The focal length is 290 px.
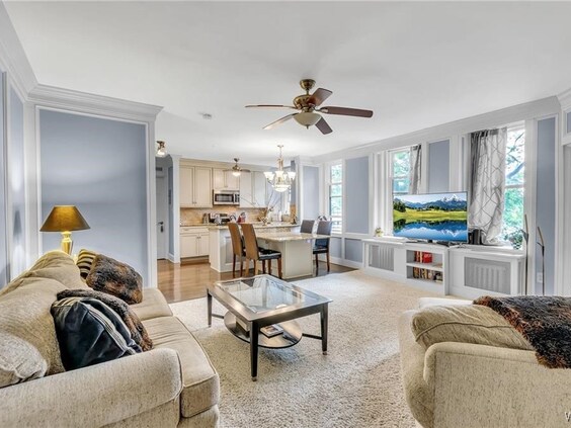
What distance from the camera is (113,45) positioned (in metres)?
2.28

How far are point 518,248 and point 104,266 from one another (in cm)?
476

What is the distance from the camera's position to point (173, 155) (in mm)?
6720

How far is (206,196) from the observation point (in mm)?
7490

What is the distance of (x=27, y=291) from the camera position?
1.35m

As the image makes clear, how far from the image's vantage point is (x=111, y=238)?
3.61 m

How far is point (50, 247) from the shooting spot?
333 centimetres

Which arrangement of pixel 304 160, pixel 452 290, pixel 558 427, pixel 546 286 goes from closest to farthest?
1. pixel 558 427
2. pixel 546 286
3. pixel 452 290
4. pixel 304 160

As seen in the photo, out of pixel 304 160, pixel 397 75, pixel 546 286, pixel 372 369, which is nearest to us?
pixel 372 369

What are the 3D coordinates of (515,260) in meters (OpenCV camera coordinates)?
(2.90, 0.58, 3.46)

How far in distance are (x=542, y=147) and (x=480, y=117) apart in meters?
0.84

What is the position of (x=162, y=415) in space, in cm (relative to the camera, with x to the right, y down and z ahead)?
(-51, 84, 123)

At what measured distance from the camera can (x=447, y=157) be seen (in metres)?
4.36

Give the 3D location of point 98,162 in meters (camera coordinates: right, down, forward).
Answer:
(-2.20, -0.61, 3.52)

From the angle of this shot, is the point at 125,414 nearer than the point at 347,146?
Yes

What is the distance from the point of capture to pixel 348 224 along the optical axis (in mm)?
6209

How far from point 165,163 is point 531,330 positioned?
7.65 meters

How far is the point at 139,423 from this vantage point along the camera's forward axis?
118 centimetres

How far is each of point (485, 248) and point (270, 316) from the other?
344cm

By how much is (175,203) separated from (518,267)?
6.47m

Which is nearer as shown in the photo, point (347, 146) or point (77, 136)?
point (77, 136)

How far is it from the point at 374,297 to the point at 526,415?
2.93m

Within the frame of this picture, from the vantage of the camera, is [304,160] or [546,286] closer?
[546,286]
